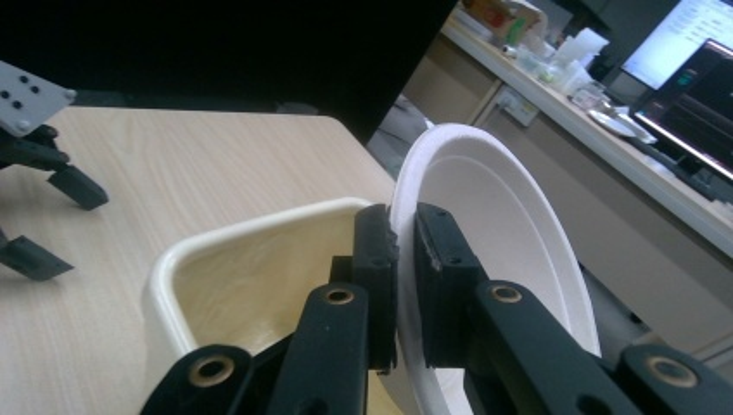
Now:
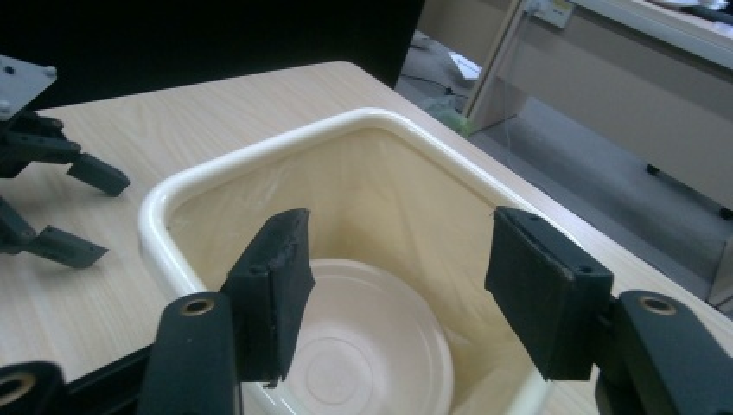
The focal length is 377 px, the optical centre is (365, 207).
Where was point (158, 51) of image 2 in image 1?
[152, 58]
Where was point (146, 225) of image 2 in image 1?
[156, 284]
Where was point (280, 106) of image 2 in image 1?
[266, 150]
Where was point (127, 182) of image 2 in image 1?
[104, 199]
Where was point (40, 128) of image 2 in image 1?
[35, 135]
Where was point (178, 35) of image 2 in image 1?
[177, 49]
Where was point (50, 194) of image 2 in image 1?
[21, 195]
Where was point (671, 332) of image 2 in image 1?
on the gripper
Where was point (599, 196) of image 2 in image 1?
hidden
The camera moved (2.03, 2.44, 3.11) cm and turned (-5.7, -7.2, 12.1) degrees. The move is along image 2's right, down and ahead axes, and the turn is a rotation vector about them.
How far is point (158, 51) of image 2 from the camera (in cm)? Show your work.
Match in image 1: (152, 58)
Lens distortion: small
Without the rotation = (152, 58) rotated by (5.7, 7.2, -12.1) degrees = (175, 67)
Disparity in x = 175 - 158 = 17 px
Pixels from centre = 175 - 365 = -190 px
Depth = (focal length * move right - pixels from centre * move ahead) / disparity = (377 * 2.03 - (-190) * 3.11) / 17 = (765.31 - (-590.9)) / 17 = 1356.21 / 17 = 79.8 cm
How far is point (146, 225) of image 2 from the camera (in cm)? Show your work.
Match in image 1: (156, 284)
Lens distortion: small
Without the rotation = (156, 284) rotated by (5.7, 7.2, -12.1) degrees = (232, 277)
Disparity in x = 232 - 146 = 86 px
Pixels from centre = 232 - 365 = -133 px
Depth = (focal length * move right - pixels from centre * move ahead) / disparity = (377 * 2.03 - (-133) * 3.11) / 86 = (765.31 - (-413.63)) / 86 = 1178.94 / 86 = 13.7 cm
